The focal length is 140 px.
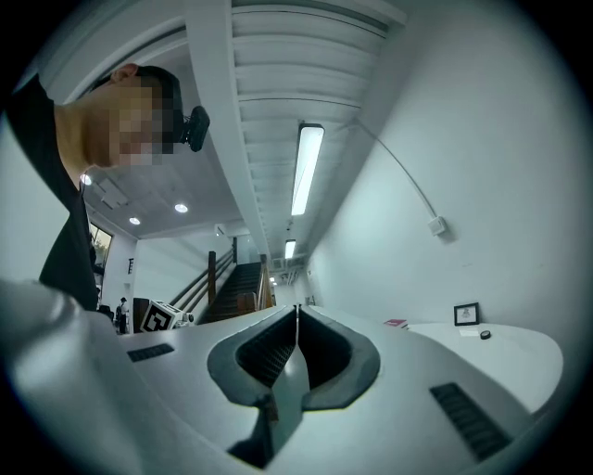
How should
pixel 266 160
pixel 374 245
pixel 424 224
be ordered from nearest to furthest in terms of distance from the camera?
pixel 424 224, pixel 374 245, pixel 266 160

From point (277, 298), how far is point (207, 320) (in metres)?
2.927

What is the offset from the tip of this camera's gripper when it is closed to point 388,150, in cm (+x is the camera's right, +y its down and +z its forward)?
(73.3, -73.6, 76.5)

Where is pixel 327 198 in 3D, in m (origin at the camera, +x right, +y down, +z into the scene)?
(0.518, -0.654, 2.216)

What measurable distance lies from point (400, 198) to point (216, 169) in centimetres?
283.3

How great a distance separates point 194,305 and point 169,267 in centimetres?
84.0

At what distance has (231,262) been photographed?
13.990 feet

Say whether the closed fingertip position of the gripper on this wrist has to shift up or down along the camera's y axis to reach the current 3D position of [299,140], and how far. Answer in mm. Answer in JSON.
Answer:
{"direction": "up", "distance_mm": 808}

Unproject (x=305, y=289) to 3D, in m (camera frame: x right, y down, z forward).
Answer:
(0.315, 1.756, 4.546)

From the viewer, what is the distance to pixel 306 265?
4263 millimetres

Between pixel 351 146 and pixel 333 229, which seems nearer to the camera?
pixel 351 146

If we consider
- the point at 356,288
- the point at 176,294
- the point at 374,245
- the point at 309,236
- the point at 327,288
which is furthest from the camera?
the point at 309,236

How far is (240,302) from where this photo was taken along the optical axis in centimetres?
116.0

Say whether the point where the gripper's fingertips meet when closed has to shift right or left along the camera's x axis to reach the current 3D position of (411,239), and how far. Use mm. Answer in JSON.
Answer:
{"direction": "right", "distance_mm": 829}

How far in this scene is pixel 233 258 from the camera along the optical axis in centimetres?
445.3

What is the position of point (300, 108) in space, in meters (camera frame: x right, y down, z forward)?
(0.043, -1.181, 1.001)

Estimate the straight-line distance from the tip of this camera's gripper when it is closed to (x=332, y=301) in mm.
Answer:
2762

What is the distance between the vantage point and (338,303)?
2.231m

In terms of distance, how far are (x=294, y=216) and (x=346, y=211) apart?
112.4 centimetres

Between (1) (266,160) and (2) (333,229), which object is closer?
(1) (266,160)

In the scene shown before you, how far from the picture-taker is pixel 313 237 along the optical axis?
3299mm

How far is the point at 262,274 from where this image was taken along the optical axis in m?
2.628

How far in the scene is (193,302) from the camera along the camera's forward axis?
212.0 cm

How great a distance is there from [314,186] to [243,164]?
3.581 ft

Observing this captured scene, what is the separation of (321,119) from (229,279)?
4136 mm

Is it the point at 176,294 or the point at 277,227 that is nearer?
the point at 176,294

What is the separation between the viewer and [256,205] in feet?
5.961
